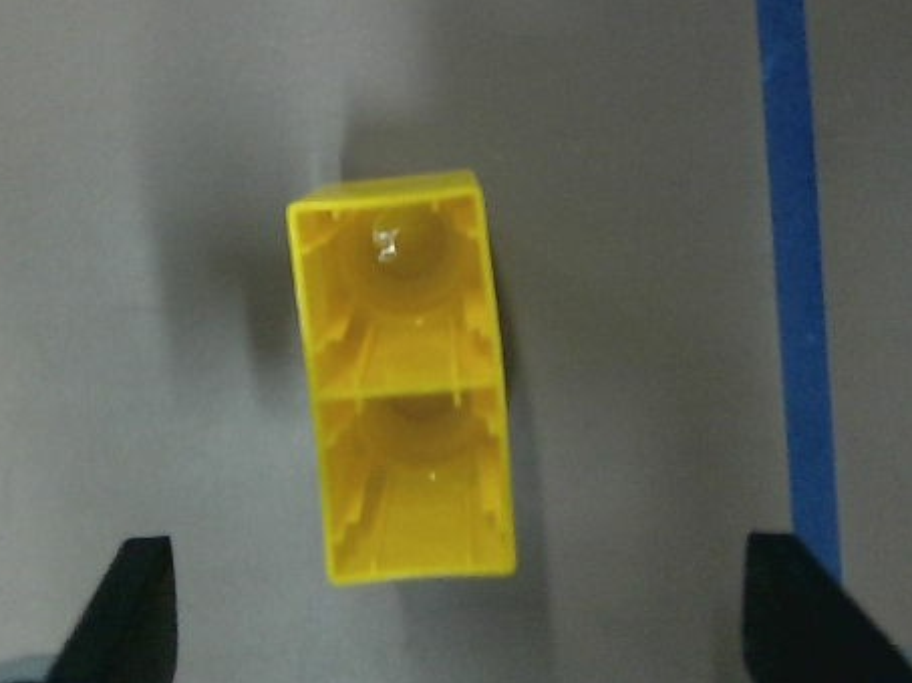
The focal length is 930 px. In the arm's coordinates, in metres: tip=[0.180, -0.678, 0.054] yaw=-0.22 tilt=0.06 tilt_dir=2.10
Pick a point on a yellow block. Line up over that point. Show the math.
Yellow block: at (393, 460)
Spot straight below the gripper: (464, 546)
Error right in the image: about -0.013 m
Error up in the image: about 0.008 m
Image right, in the arm's axes = (cos(yaw), sin(yaw)) = (cos(-0.22), sin(-0.22)) = (0.976, -0.218)
Image up, in the arm's axes = (-sin(yaw), cos(yaw)) = (0.218, 0.976)
Move = error right * image right + error up * image up = -0.013 * (0.976, -0.218) + 0.008 * (0.218, 0.976) = (-0.011, 0.011) m
New position = tip + move = (0.180, -0.678) + (-0.011, 0.011) = (0.169, -0.667) m
Distance to move = sqrt((-0.011)^2 + 0.011^2) = 0.016 m
Lined up before moving (within 0.02 m)? 0.016 < 0.02, so yes
